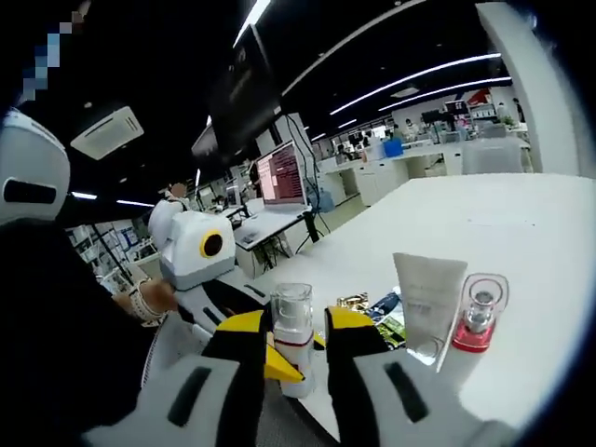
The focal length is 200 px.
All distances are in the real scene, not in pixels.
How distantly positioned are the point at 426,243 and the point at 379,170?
243.8 centimetres

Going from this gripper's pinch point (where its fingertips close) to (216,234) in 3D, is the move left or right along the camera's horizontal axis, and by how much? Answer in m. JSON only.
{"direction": "left", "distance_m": 0.083}

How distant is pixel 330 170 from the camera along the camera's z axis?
3430mm

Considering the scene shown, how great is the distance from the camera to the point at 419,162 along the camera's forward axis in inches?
104.64

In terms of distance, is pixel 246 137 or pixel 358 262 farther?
pixel 246 137

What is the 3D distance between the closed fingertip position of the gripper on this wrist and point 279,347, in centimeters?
4.4

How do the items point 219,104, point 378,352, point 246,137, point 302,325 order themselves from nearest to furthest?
point 378,352, point 302,325, point 246,137, point 219,104

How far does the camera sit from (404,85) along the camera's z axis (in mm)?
3485

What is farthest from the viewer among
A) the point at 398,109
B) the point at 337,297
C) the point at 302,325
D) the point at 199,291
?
the point at 398,109

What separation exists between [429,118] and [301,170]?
16.105ft

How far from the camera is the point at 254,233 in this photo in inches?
24.86

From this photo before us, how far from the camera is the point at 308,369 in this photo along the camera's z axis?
0.127 meters

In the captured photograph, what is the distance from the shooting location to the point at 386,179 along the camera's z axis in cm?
251.5

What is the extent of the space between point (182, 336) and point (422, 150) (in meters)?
3.051

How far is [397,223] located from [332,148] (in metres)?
4.898

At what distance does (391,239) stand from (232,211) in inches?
48.70

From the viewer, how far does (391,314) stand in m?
0.275

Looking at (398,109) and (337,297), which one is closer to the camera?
(337,297)

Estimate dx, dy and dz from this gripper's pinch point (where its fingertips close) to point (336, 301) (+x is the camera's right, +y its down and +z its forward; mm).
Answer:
(72, 105, 246)

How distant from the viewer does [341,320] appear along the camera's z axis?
88mm

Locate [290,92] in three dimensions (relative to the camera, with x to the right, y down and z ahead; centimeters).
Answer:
(-11.8, -265.2, 335.9)

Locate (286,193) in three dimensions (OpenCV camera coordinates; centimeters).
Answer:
(-3.5, -11.0, 72.2)

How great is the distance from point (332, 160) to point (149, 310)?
12.420 ft

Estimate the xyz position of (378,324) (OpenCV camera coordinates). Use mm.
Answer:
(134, 165, 268)

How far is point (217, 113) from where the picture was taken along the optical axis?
2.451 ft

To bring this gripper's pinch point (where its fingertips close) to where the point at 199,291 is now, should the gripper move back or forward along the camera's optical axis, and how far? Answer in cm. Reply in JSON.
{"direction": "forward", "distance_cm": 3.5}

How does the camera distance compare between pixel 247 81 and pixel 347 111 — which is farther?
pixel 347 111
